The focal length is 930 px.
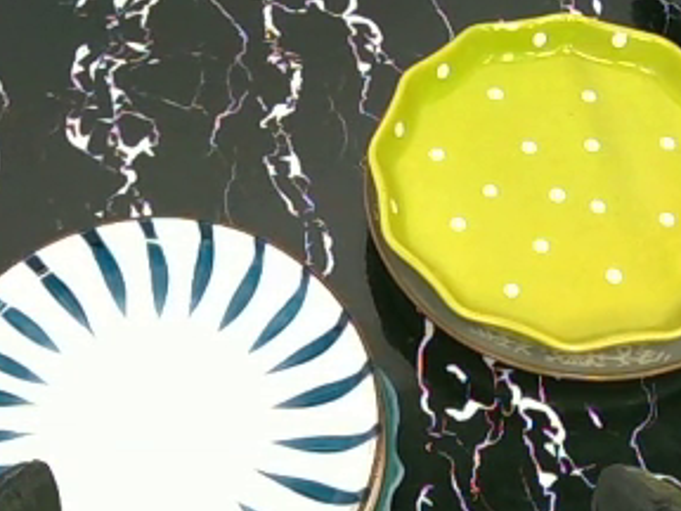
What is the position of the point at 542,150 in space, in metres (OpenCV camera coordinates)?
(0.102, -0.052, 0.475)

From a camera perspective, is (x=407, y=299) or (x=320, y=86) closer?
(x=407, y=299)

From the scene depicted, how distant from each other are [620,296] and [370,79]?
204 mm

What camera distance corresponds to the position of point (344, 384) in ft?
1.312

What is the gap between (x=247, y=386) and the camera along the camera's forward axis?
0.406m

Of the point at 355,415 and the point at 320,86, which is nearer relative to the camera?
the point at 355,415

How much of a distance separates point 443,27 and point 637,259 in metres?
0.203

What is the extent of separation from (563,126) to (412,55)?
0.379ft

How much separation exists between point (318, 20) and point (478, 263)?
213 mm

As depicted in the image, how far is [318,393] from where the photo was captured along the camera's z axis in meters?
0.401

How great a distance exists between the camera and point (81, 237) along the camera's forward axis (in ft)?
1.433

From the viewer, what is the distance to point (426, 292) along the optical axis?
425 millimetres

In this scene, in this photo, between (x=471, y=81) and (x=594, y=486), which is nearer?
(x=594, y=486)

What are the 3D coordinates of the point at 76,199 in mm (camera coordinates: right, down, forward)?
(-144, -29, 514)

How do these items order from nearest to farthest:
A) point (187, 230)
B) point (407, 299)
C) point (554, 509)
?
point (554, 509), point (187, 230), point (407, 299)

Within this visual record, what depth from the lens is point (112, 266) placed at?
0.435 metres

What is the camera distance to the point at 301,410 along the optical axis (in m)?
0.398

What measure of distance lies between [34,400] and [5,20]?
28.6cm

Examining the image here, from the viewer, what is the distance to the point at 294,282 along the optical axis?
42.6 cm

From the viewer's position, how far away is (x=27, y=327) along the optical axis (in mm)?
419

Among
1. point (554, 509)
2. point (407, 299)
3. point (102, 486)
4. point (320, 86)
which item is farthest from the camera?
point (320, 86)

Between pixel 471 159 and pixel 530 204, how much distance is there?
0.126 ft

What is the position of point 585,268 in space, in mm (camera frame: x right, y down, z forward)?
(116, 7, 438)
